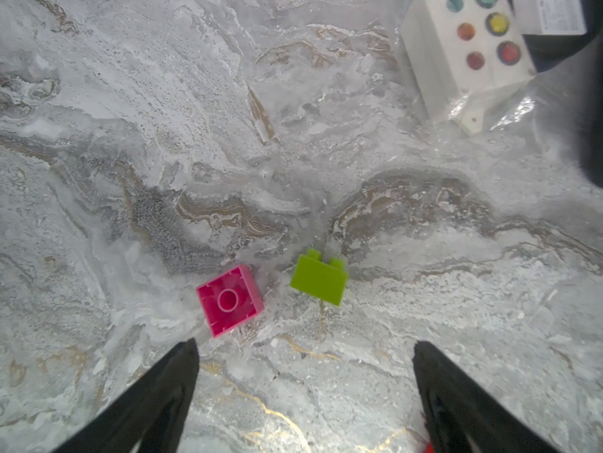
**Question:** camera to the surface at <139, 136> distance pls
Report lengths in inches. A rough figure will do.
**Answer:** Its depth is about 8 inches.

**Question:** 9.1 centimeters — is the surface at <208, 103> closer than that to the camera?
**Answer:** nope

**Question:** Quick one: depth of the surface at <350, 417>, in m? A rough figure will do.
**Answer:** Maybe 0.17 meters.

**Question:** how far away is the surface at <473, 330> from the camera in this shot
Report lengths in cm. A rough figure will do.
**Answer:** Roughly 17 centimeters.

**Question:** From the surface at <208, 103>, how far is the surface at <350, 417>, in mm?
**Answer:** roughly 243 millimeters

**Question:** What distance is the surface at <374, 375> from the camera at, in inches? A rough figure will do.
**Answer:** Estimated at 7 inches.

